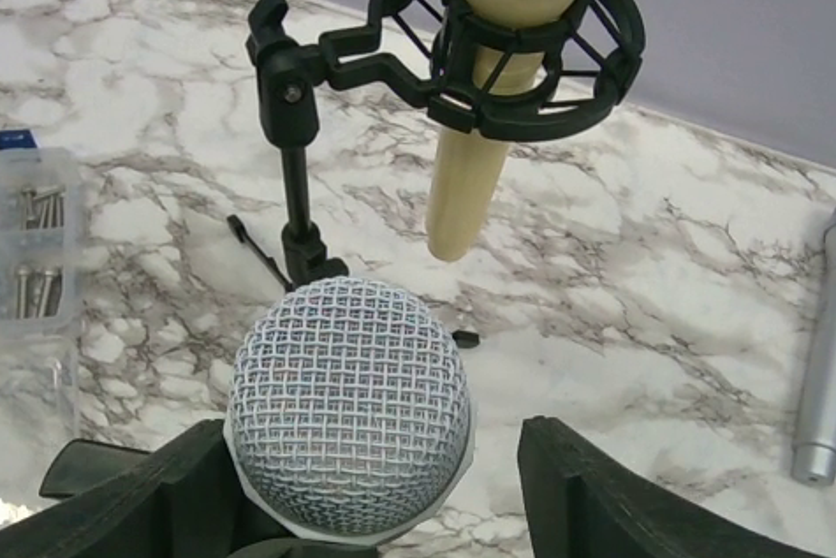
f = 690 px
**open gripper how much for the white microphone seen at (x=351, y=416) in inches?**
1.7 inches.

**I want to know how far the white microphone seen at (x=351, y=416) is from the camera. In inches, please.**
4.8 inches.

